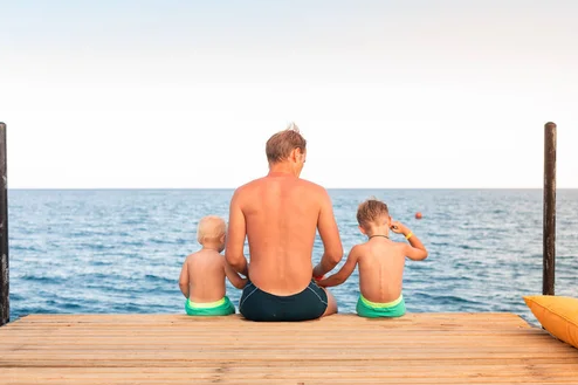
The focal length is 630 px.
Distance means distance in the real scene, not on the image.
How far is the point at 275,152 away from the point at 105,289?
1765cm

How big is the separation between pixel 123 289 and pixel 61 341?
17.2m

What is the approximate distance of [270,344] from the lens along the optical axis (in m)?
3.93

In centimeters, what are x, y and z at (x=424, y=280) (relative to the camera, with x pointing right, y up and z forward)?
(481, -313, 2245)

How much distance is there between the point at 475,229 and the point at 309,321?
40059 millimetres

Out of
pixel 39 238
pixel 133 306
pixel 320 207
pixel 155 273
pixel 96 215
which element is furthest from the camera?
pixel 96 215

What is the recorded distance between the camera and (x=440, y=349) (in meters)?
3.82

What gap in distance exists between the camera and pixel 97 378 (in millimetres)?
3274

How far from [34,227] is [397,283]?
158 feet

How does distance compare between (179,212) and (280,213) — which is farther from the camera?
(179,212)

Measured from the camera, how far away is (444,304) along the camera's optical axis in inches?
710

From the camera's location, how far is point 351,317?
4.81 m

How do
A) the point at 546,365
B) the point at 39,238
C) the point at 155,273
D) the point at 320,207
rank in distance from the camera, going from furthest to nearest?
the point at 39,238 > the point at 155,273 > the point at 320,207 > the point at 546,365

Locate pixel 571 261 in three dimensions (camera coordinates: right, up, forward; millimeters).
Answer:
(12263, -2998, 27230)

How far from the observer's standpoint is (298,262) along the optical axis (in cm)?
442

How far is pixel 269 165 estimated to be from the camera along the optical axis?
459 centimetres

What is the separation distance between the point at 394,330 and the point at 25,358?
7.71 ft

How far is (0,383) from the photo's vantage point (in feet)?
10.6

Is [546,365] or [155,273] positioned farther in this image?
[155,273]

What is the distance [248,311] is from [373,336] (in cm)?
98

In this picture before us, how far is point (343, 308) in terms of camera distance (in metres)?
17.3

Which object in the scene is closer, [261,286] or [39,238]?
[261,286]

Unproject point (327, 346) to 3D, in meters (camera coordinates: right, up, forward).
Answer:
(0.23, -0.94, 3.86)
